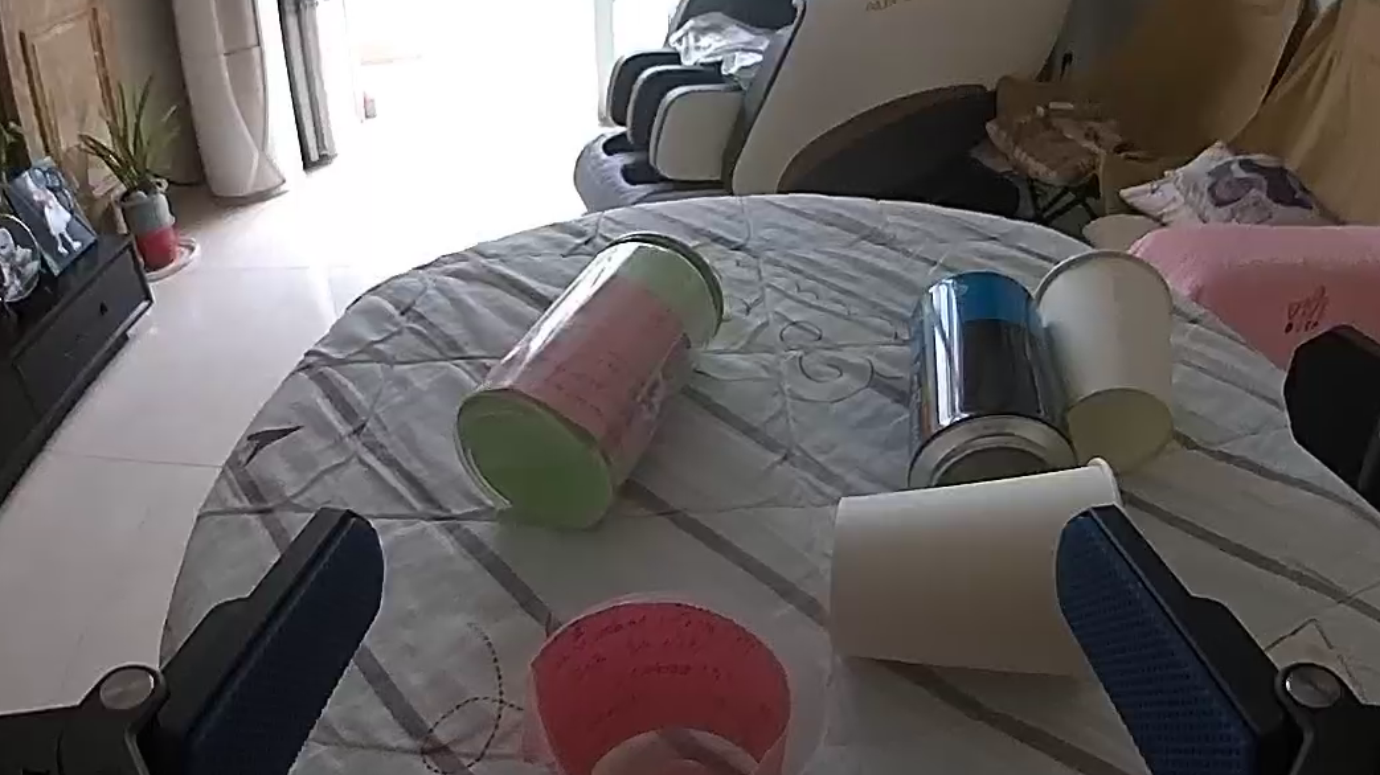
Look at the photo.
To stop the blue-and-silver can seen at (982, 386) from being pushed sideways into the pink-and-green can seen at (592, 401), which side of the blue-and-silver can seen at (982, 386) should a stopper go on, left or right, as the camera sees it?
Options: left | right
left

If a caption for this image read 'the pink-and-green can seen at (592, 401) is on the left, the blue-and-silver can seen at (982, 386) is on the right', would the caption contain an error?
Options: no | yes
no

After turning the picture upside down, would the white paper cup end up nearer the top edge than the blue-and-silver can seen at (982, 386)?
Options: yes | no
yes

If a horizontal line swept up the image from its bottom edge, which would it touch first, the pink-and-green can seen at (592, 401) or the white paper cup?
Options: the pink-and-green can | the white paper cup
the white paper cup

